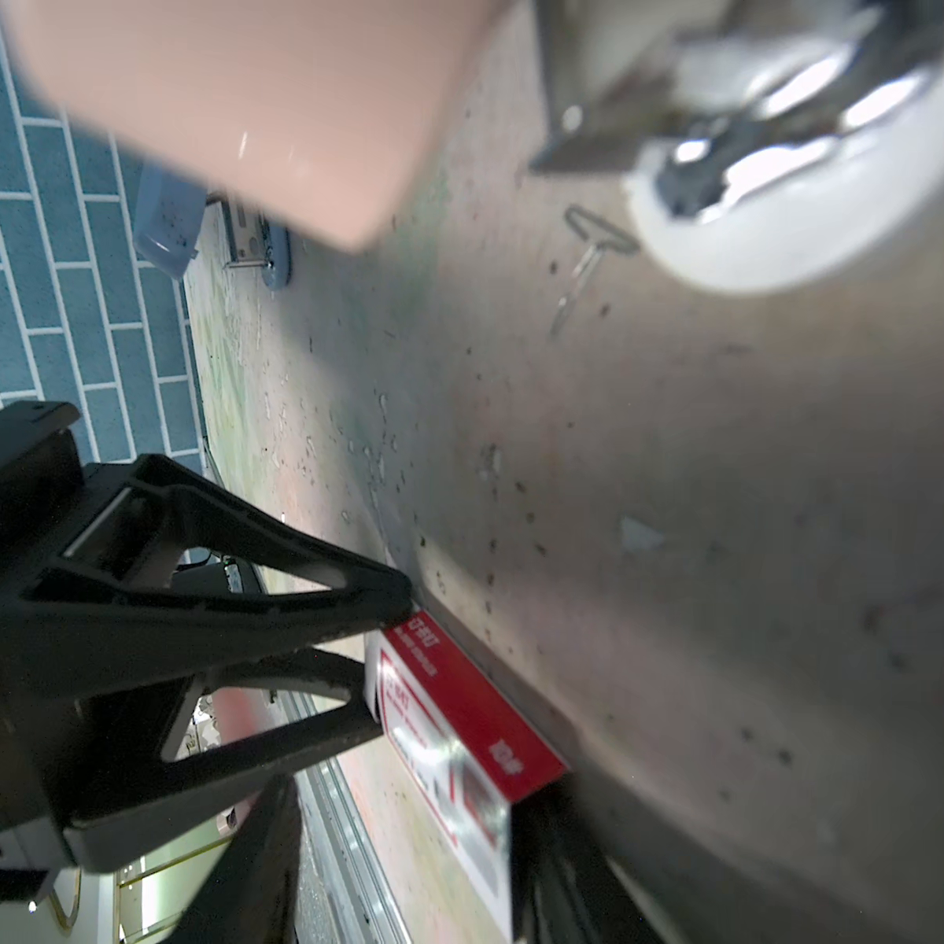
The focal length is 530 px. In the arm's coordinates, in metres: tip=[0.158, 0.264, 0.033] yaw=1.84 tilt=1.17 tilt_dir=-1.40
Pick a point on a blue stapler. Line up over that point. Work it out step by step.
Blue stapler: at (263, 238)
Where the gripper would land: (506, 753)
Offset right in the picture ≈ -0.137 m
Offset up in the picture ≈ 0.091 m
Picture right, in the arm's axes = (cos(yaw), sin(yaw)) = (cos(1.84), sin(1.84)) = (-0.266, 0.964)
Picture up, in the arm's axes = (-sin(yaw), cos(yaw)) = (-0.964, -0.266)
Move = offset right · picture right + offset up · picture up = -0.137 · (-0.266, 0.964) + 0.091 · (-0.964, -0.266) = (-0.051, -0.156) m
New position = tip + move = (0.158, 0.264) + (-0.051, -0.156) = (0.107, 0.108) m
Distance to move = √((-0.051)² + (-0.156)²) = 0.164 m
Already lined up (within 0.02 m)? 0.164 ≥ 0.02, so no
